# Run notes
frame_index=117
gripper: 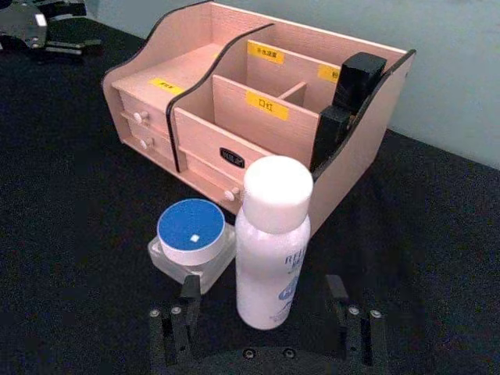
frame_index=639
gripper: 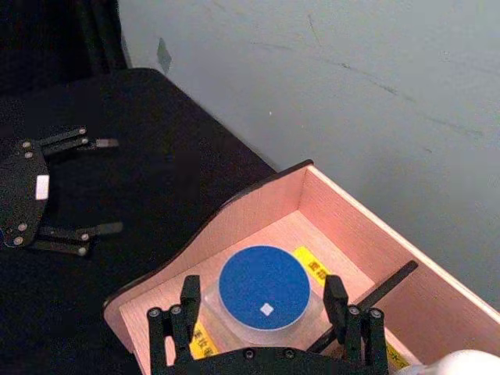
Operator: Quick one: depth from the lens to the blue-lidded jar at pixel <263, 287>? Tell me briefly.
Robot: Roughly 17.3 centimetres from the viewpoint.
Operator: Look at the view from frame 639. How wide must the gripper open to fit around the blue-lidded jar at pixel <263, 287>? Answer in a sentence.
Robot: It's about 4.9 centimetres across.
